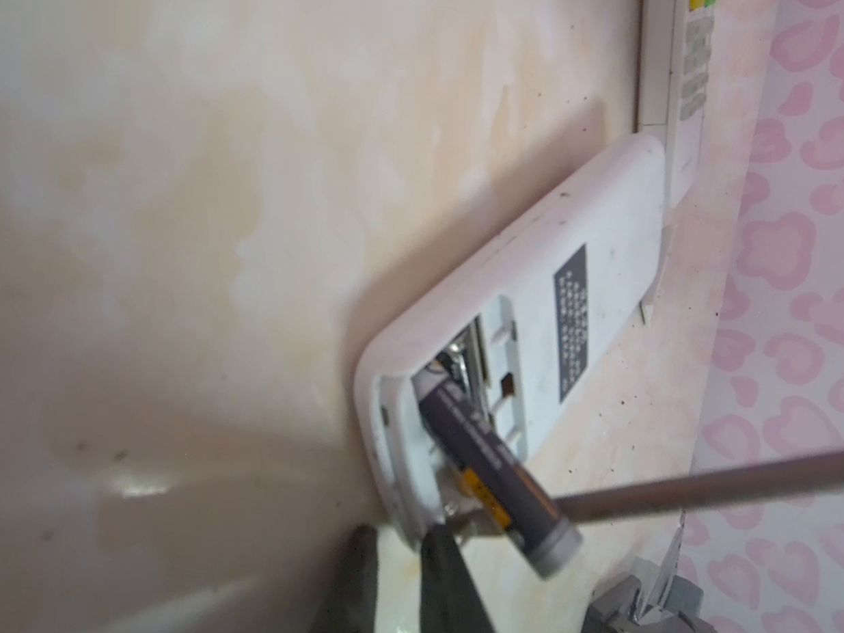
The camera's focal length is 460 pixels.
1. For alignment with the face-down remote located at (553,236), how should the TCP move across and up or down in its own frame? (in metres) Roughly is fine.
0.04 right, 0.05 up
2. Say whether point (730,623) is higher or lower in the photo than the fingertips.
lower
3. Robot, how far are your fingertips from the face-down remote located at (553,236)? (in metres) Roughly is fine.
0.07
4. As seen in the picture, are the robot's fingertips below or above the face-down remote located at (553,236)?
below
